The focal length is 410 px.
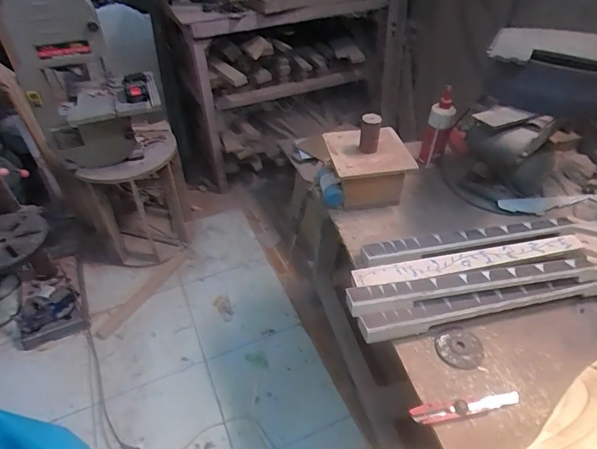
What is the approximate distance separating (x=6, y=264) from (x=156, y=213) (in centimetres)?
86.1

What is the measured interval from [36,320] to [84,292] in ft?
0.635

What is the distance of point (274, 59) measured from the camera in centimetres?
190.4

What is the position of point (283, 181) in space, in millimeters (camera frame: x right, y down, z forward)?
(-84, -239, 2322)

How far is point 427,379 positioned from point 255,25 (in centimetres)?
149.0

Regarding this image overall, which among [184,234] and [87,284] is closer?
[87,284]

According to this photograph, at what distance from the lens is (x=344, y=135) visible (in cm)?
111.0

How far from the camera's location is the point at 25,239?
1.360m

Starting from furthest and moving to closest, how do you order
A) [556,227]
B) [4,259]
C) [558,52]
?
[4,259]
[556,227]
[558,52]

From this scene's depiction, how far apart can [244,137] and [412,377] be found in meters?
1.588

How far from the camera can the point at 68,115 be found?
143.8cm

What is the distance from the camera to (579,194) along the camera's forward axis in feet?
3.627

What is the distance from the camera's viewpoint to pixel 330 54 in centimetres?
230.8

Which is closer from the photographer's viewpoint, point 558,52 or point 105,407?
point 558,52

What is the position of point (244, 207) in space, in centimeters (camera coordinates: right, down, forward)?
(-27.6, -8.8, 213.1)

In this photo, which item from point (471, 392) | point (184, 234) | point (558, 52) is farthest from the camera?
point (184, 234)

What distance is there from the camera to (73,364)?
151.9cm

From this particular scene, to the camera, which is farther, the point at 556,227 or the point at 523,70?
the point at 556,227

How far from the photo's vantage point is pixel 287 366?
153.0 centimetres

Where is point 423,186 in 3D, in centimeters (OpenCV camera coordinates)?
(34.8, -10.7, 115.3)

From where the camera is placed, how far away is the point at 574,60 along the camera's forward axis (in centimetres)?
83.2

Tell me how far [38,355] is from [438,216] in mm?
1495

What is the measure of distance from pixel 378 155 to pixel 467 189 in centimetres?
28.1
